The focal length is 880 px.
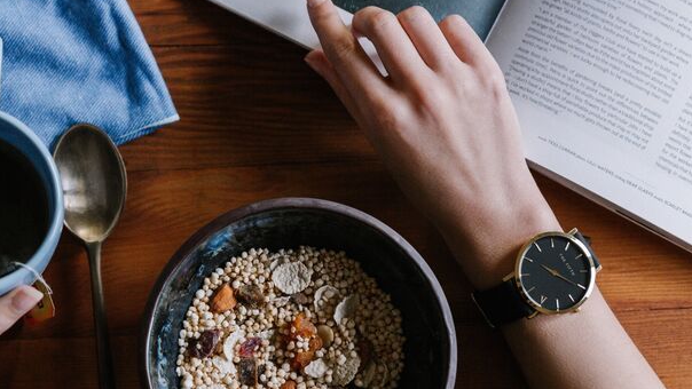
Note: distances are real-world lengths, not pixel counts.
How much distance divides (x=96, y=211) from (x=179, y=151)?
0.09 metres

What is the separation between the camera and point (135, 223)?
0.71 meters

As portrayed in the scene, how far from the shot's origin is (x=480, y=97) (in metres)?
0.72

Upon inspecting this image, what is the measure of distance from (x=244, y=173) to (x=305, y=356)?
0.52 ft

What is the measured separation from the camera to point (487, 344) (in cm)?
75

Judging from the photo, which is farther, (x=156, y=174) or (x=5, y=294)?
(x=156, y=174)

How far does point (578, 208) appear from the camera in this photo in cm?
77

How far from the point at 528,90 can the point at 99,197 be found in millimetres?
367

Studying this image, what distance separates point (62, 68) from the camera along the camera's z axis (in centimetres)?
69

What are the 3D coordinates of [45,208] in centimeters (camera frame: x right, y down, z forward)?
(-21, 1, 59)

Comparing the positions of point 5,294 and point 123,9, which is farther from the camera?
point 123,9

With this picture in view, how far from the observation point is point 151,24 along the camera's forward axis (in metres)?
0.73

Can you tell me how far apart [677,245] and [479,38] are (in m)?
0.25

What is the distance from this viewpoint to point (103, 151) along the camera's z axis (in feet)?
2.28

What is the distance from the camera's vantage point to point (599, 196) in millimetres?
753

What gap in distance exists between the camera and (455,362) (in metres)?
0.63

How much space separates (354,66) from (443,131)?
0.09 m

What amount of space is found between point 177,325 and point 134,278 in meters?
0.07

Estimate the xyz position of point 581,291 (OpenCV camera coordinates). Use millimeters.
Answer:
(181, 74, 707)

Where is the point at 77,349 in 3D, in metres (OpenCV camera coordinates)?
(-0.22, 0.13, 0.70)

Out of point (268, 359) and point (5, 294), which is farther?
point (268, 359)
